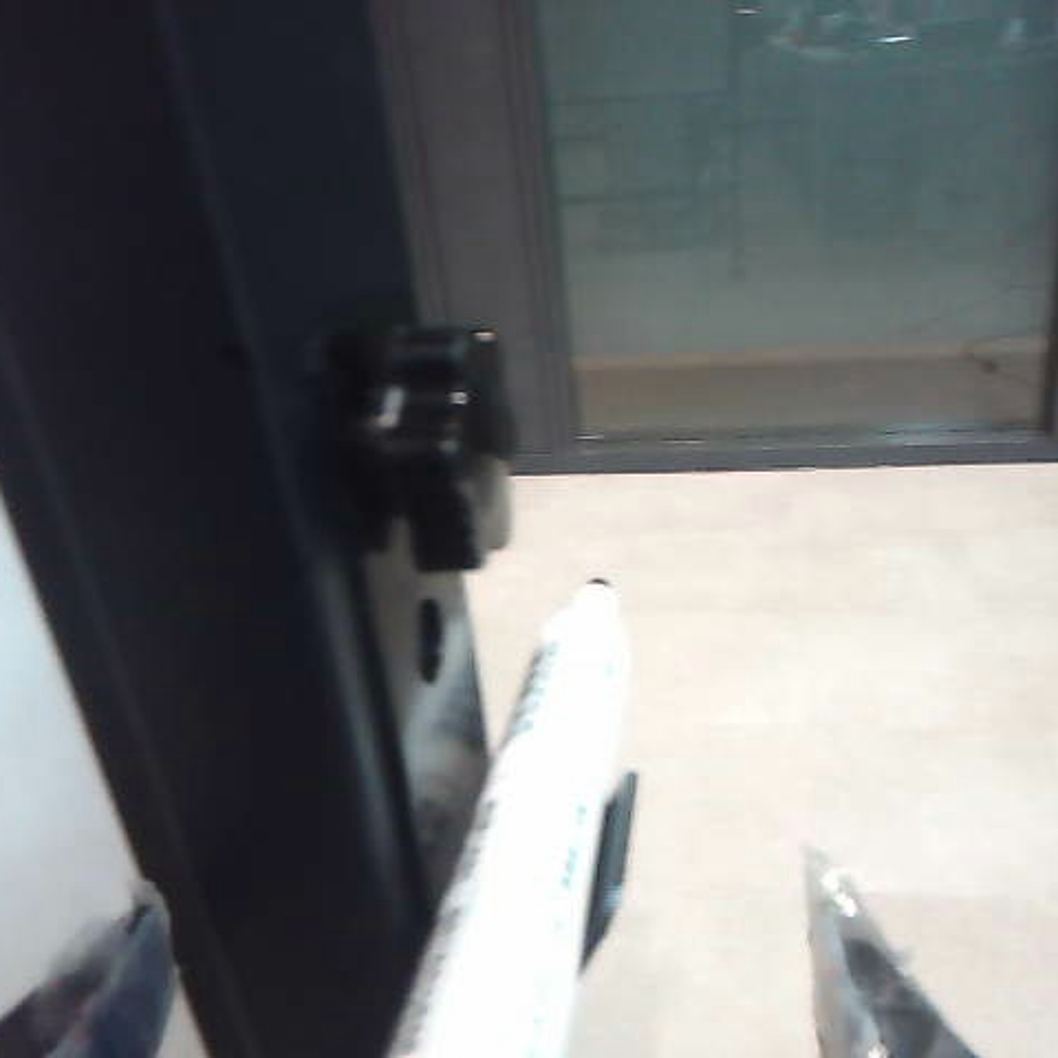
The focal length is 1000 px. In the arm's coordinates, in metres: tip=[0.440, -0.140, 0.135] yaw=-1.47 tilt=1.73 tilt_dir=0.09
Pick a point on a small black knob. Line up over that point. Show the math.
Small black knob: pixel (422, 428)
Where the gripper would land: (489, 929)
Offset right in the picture ≈ -0.001 m
Offset up in the picture ≈ 0.007 m
Picture right, in the arm's axes = (cos(yaw), sin(yaw)) = (cos(-1.47), sin(-1.47)) = (0.101, -0.995)
Picture up, in the arm's axes = (-sin(yaw), cos(yaw)) = (0.995, 0.101)
Move = offset right * picture right + offset up * picture up = -0.001 * (0.101, -0.995) + 0.007 * (0.995, 0.101) = (0.007, 0.002) m
Goal = tip + move = (0.440, -0.140) + (0.007, 0.002) = (0.447, -0.138) m
Distance to move = sqrt(0.007^2 + 0.002^2) = 0.007 m
Already lined up (within 0.02 m)? 0.007 < 0.02, so yes
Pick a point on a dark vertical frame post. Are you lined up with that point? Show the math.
Dark vertical frame post: pixel (192, 549)
Where the gripper would land: (489, 929)
Offset right in the picture ≈ -0.019 m
Offset up in the picture ≈ -0.001 m
Picture right, in the arm's axes = (cos(yaw), sin(yaw)) = (cos(-1.47), sin(-1.47)) = (0.101, -0.995)
Picture up, in the arm's axes = (-sin(yaw), cos(yaw)) = (0.995, 0.101)
Move = offset right * picture right + offset up * picture up = -0.019 * (0.101, -0.995) + (-0.001) * (0.995, 0.101) = (-0.003, 0.019) m
Goal = tip + move = (0.440, -0.140) + (-0.003, 0.019) = (0.437, -0.121) m
Distance to move = sqrt((-0.003)^2 + 0.019^2) = 0.019 m
Lined up (within 0.02 m)? 0.019 < 0.02, so yes
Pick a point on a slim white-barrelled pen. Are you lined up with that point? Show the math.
Slim white-barrelled pen: pixel (538, 840)
Where the gripper would land: (489, 929)
Offset right in the picture ≈ 0.004 m
Offset up in the picture ≈ 0.014 m
Picture right, in the arm's axes = (cos(yaw), sin(yaw)) = (cos(-1.47), sin(-1.47)) = (0.101, -0.995)
Picture up, in the arm's axes = (-sin(yaw), cos(yaw)) = (0.995, 0.101)
Move = offset right * picture right + offset up * picture up = 0.004 * (0.101, -0.995) + 0.014 * (0.995, 0.101) = (0.014, -0.003) m
Goal = tip + move = (0.440, -0.140) + (0.014, -0.003) = (0.454, -0.143) m
Distance to move = sqrt(0.014^2 + (-0.003)^2) = 0.014 m
Lined up (within 0.02 m)? 0.014 < 0.02, so yes
